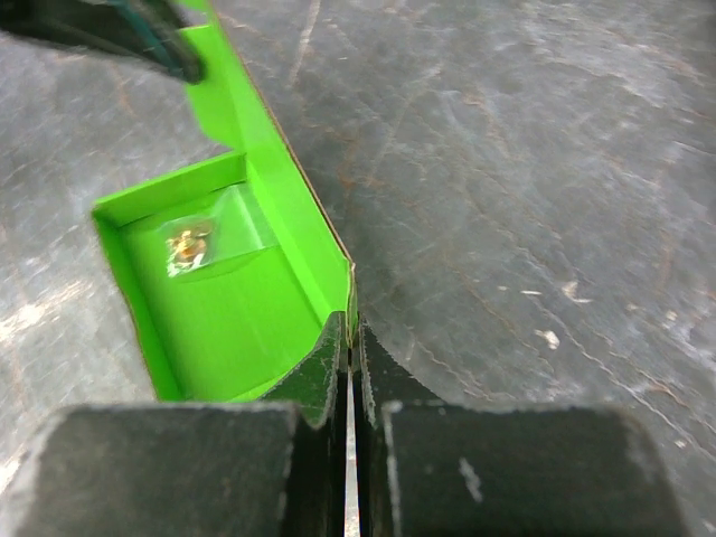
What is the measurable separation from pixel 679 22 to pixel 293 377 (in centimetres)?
26.8

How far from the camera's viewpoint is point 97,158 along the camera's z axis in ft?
0.978

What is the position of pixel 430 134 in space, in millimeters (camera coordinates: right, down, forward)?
(41, -74, 241)

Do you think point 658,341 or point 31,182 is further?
point 31,182

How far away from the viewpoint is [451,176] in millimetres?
232

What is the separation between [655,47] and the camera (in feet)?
0.731

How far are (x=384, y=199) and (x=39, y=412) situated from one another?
23.8 cm

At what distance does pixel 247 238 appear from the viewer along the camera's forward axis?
0.806ft

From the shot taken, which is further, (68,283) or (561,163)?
(68,283)

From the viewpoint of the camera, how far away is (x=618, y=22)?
0.231m

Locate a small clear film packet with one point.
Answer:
(196, 241)

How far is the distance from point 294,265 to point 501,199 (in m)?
0.112

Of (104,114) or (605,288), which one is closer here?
(605,288)

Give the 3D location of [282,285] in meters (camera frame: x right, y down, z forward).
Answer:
(-0.039, 0.009, 0.234)

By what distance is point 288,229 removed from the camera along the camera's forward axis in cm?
22.3

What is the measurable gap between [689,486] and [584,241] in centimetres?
10.9

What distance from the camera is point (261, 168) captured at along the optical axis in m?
0.219

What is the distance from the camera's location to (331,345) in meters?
0.111
